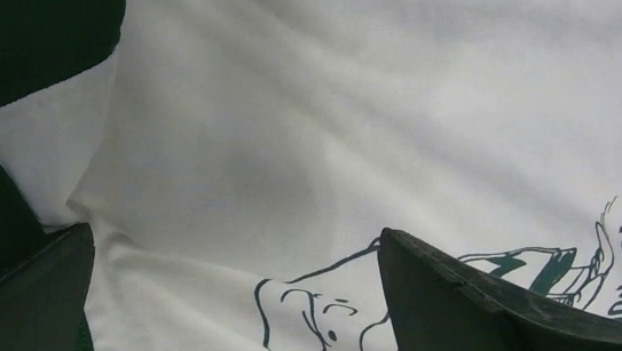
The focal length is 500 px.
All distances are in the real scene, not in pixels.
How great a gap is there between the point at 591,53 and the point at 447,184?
0.09m

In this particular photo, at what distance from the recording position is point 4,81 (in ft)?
0.39

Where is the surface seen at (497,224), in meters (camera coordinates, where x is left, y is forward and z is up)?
(-0.084, 0.240, -0.023)

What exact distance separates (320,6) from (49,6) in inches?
3.27

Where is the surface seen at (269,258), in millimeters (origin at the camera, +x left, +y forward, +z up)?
(16, 186, -32)

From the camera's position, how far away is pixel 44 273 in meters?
0.11

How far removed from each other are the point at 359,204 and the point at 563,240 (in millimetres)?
130

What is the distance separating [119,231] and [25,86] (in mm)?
54

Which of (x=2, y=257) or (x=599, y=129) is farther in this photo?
(x=599, y=129)

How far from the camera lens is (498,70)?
20.9 cm

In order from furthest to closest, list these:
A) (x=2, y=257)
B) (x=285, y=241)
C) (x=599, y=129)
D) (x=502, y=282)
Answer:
(x=599, y=129) > (x=285, y=241) > (x=2, y=257) > (x=502, y=282)

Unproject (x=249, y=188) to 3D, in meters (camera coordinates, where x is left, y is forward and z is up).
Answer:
(0.022, 0.171, -0.004)

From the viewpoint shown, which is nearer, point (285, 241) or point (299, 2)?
point (299, 2)

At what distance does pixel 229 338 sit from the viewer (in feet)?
0.62

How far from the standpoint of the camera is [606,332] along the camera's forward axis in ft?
0.25

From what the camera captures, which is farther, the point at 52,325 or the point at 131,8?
the point at 131,8

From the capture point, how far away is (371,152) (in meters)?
0.19

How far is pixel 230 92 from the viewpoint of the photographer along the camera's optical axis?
0.515ft

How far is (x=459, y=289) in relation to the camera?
0.10 m

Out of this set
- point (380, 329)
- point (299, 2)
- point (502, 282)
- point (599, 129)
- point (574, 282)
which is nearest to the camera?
point (502, 282)

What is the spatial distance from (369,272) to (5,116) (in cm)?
15.1

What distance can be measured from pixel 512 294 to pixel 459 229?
0.13 metres

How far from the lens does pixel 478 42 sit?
19.9cm
